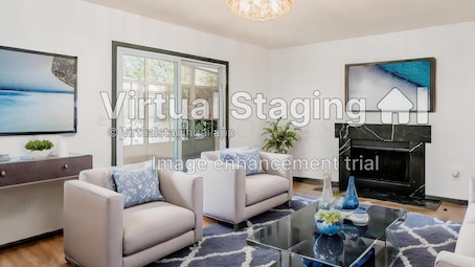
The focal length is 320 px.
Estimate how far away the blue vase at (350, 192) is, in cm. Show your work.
Edges: (352, 175), (350, 209)
Actual size ≈ 30.5 cm
Apparent size = sqrt((352 - 350)^2 + (209 - 175)^2) = 34 px
Depth = focal length * actual size / apparent size = 320 * 30.5 / 34 = 287.1 cm
